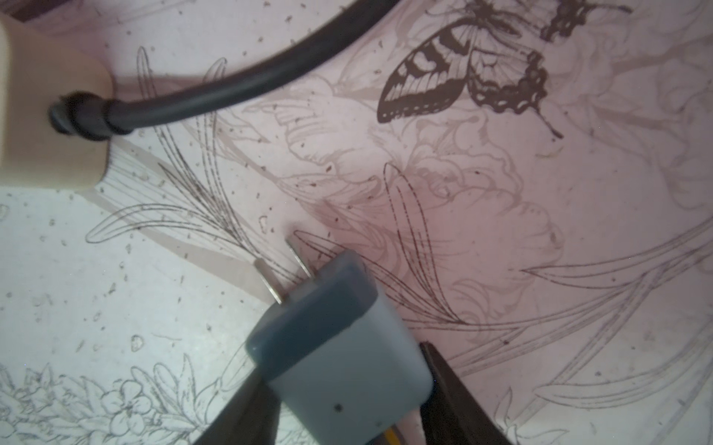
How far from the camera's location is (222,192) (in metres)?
0.097

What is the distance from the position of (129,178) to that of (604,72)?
18.2cm

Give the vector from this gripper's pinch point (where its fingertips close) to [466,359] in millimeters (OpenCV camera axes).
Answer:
(45, 1, 4)

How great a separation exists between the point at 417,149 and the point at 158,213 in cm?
10.3

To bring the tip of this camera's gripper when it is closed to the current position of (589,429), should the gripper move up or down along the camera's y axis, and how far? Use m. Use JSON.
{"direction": "down", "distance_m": 0.028}

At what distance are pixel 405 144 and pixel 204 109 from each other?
0.067m

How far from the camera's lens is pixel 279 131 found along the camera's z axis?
0.095 m

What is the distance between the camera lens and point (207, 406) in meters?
0.102

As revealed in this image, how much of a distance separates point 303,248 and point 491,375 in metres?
0.088

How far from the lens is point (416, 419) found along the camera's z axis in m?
0.101

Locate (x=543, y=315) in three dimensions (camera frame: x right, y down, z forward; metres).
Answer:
(0.075, 0.035, 0.097)

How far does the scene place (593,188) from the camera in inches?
3.69

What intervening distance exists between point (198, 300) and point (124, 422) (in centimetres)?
5.9

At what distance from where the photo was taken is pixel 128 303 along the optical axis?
10.0cm

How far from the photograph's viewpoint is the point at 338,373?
0.236 feet

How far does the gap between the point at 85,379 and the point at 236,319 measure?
0.224ft

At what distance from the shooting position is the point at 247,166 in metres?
0.096

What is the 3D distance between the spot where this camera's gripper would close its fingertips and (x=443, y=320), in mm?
38

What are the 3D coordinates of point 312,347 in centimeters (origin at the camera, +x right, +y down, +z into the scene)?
(-1.1, 3.4, 7.1)

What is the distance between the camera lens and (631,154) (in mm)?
93

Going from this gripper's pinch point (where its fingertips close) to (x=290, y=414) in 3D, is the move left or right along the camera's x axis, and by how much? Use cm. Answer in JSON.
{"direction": "left", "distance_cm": 2.5}

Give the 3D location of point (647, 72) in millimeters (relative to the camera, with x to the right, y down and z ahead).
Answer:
(108, -49, 91)
